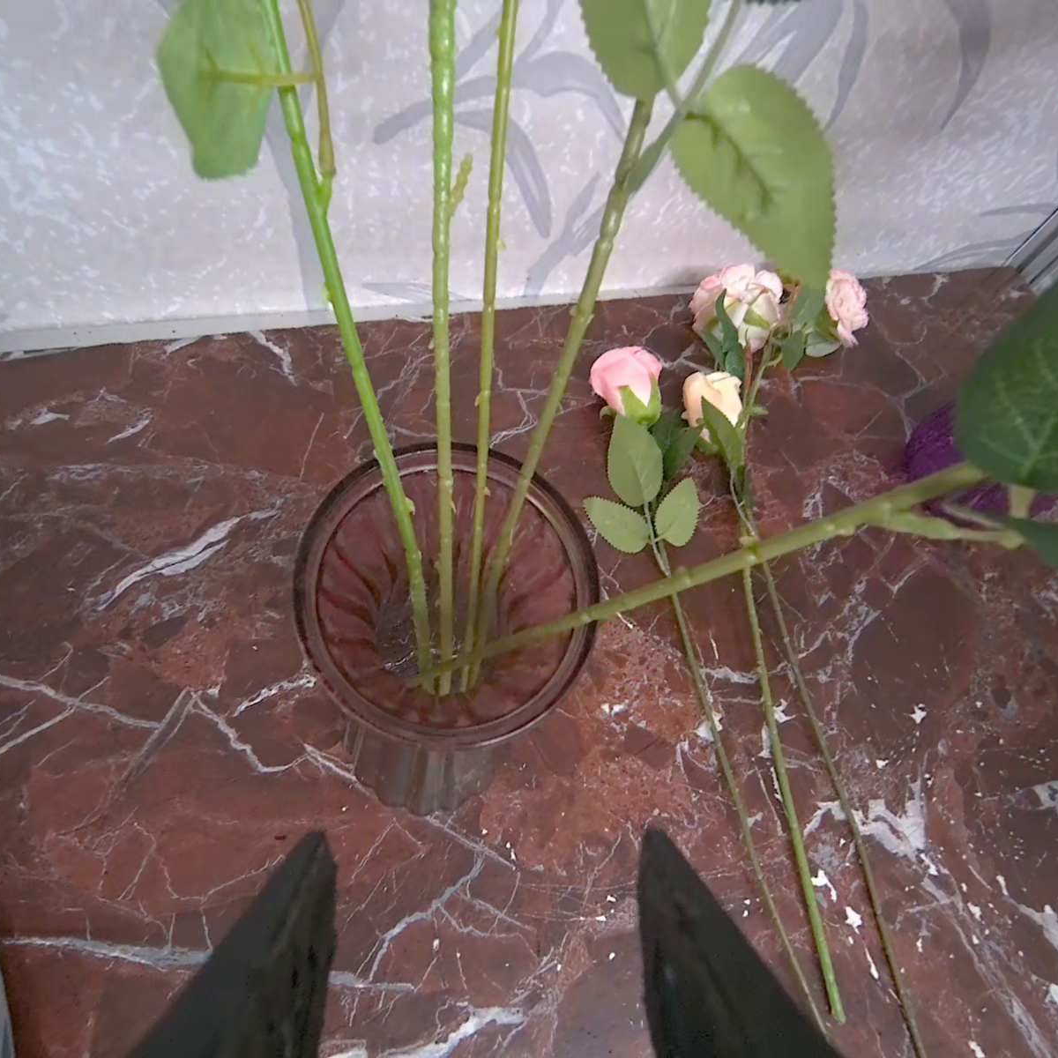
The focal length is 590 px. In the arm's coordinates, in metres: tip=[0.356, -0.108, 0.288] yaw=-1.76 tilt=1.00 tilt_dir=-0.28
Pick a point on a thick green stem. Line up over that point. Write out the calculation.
Thick green stem: pixel (525, 475)
Going straight down, the gripper lands at: (415, 892)
Error right in the picture ≈ 0.024 m
Error up in the picture ≈ 0.112 m
Picture right, in the arm's axes = (cos(yaw), sin(yaw)) = (cos(-1.76), sin(-1.76)) = (-0.188, -0.982)
Picture up, in the arm's axes = (-sin(yaw), cos(yaw)) = (0.982, -0.188)
Move = error right × picture right + error up × picture up = 0.024 × (-0.188, -0.982) + 0.112 × (0.982, -0.188) = (0.105, -0.045) m
Target = tip + move = (0.356, -0.108) + (0.105, -0.045) = (0.461, -0.153) m
Distance to move = √(0.105² + (-0.045)²) = 0.114 m
Lined up to begin with (within 0.02 m)? 0.114 ≥ 0.02, so no
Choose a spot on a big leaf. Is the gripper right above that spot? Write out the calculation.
Big leaf: pixel (748, 148)
Going straight down, the gripper lands at: (415, 892)
Error right in the picture ≈ 0.061 m
Error up in the picture ≈ 0.138 m
Picture right, in the arm's axes = (cos(yaw), sin(yaw)) = (cos(-1.76), sin(-1.76)) = (-0.188, -0.982)
Picture up, in the arm's axes = (-sin(yaw), cos(yaw)) = (0.982, -0.188)
Move = error right × picture right + error up × picture up = 0.061 × (-0.188, -0.982) + 0.138 × (0.982, -0.188) = (0.124, -0.086) m
Target = tip + move = (0.356, -0.108) + (0.124, -0.086) = (0.480, -0.194) m
Distance to move = √(0.124² + (-0.086)²) = 0.151 m
Lined up (within 0.02 m)? 0.151 ≥ 0.02, so no
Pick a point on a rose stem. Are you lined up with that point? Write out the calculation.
Rose stem: pixel (384, 453)
Going straight down, the gripper lands at: (415, 892)
Error right in the picture ≈ -0.023 m
Error up in the picture ≈ 0.115 m
Picture right, in the arm's axes = (cos(yaw), sin(yaw)) = (cos(-1.76), sin(-1.76)) = (-0.188, -0.982)
Picture up, in the arm's axes = (-sin(yaw), cos(yaw)) = (0.982, -0.188)
Move = error right × picture right + error up × picture up = -0.023 × (-0.188, -0.982) + 0.115 × (0.982, -0.188) = (0.117, 0.001) m
Target = tip + move = (0.356, -0.108) + (0.117, 0.001) = (0.473, -0.107) m
Distance to move = √(0.117² + 0.001²) = 0.117 m
Lined up (within 0.02 m)? 0.117 ≥ 0.02, so no
